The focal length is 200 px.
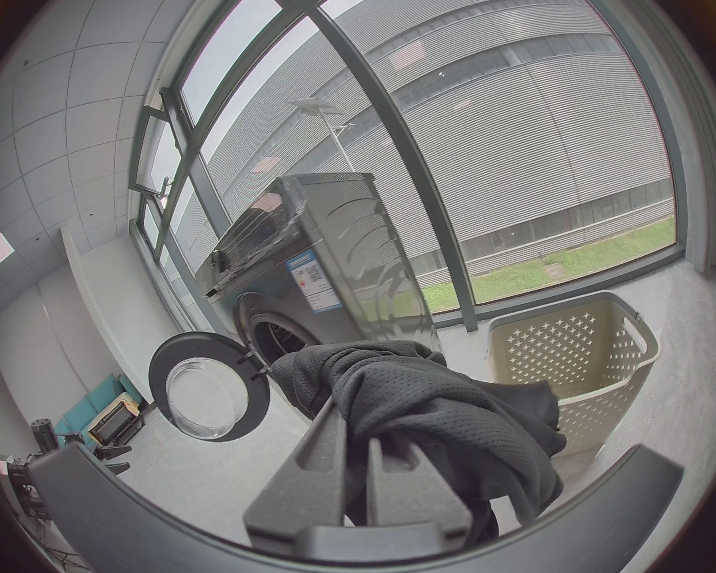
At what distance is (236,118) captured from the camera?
3.369 feet

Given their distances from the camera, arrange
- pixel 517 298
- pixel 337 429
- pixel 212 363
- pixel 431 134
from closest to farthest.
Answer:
pixel 337 429
pixel 212 363
pixel 431 134
pixel 517 298

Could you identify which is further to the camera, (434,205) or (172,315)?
(172,315)

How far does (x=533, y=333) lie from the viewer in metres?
0.43

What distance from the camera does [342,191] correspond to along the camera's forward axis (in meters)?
0.41

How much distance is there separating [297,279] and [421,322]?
42.4cm

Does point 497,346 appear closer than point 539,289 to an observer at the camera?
Yes

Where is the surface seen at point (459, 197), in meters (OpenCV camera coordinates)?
(0.455, -0.398, 0.820)

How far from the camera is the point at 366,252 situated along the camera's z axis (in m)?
0.44

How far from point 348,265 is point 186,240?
2.68 metres

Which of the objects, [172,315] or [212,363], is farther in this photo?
[172,315]

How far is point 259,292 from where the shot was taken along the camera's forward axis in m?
0.43

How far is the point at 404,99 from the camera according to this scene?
711 millimetres

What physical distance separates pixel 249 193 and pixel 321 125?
728mm

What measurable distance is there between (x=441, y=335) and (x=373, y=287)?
0.77 metres

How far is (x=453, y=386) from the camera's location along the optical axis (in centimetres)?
6.8

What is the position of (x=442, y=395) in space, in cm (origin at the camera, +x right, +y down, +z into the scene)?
(3.1, 3.9, 6.6)

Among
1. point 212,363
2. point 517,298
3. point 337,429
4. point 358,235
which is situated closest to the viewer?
point 337,429

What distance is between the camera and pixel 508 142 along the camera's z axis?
0.63 m

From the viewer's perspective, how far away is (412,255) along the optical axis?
101.8 centimetres

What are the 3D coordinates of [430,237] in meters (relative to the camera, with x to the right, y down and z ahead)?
(0.342, -0.230, 0.923)

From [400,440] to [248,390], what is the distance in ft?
2.45

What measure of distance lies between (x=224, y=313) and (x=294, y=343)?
0.936 feet
